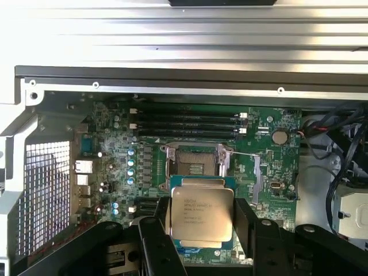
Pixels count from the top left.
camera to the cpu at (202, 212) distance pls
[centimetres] It's about 14.2 centimetres away.
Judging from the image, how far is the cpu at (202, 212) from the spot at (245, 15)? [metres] About 0.142 metres apart.
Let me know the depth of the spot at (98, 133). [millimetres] It's roughly 329 millimetres from the lens.
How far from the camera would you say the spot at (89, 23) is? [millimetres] Around 168 millimetres.
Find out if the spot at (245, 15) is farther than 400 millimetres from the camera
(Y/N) N
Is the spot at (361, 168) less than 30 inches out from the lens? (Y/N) Y
